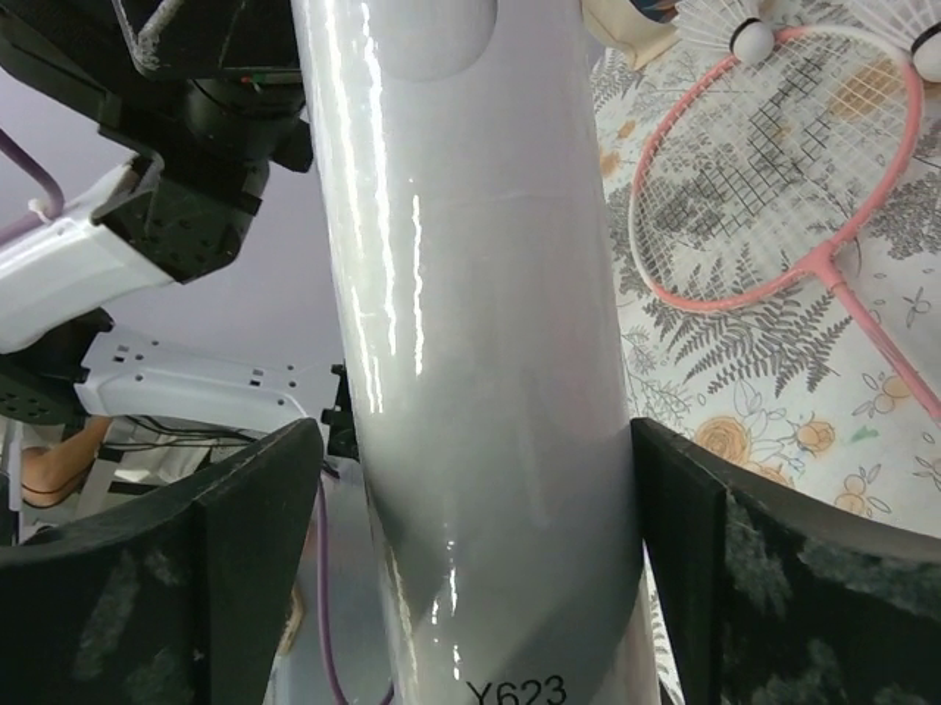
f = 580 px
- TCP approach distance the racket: 26.8 cm
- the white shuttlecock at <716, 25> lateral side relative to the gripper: right
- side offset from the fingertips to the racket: right 20.1 cm
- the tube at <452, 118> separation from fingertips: 7.8 cm
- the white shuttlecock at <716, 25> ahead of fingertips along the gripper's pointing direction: 38.9 cm
